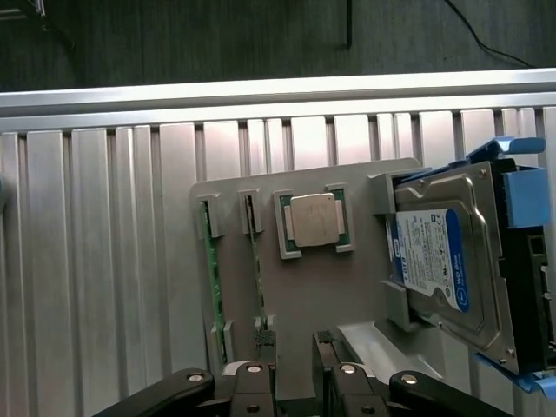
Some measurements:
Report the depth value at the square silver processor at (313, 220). Somewhere near 28.9 centimeters.
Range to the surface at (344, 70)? Estimated at 118.9 centimeters.
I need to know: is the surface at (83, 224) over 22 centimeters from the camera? yep
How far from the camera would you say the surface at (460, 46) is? Its depth is about 122.1 centimeters.
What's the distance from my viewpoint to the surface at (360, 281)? Estimated at 30.4 centimeters.
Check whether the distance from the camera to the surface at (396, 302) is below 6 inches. nope
